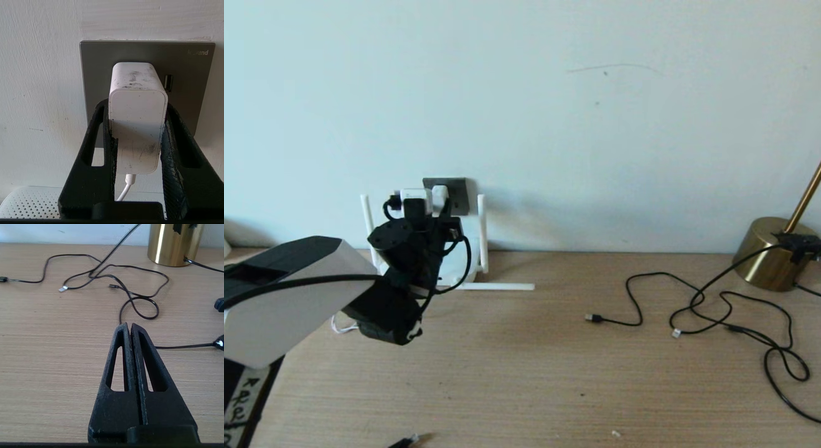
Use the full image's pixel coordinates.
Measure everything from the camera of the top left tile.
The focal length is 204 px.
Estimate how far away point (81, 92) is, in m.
0.160
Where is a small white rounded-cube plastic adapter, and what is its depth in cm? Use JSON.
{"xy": [137, 115], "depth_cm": 10.4}
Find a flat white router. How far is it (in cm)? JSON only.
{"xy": [26, 202], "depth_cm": 20.2}
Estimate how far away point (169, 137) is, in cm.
9.4
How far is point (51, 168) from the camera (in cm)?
20.1
